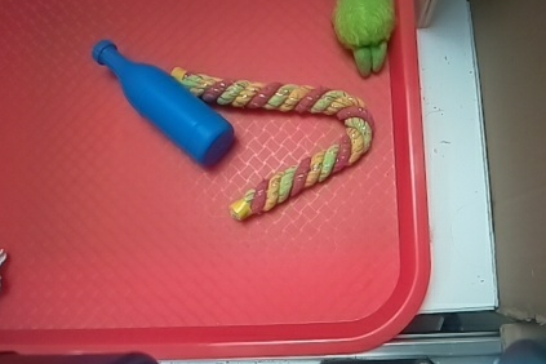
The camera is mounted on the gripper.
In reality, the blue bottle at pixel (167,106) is 3 centimetres wide.
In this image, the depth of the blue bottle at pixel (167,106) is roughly 27 centimetres.
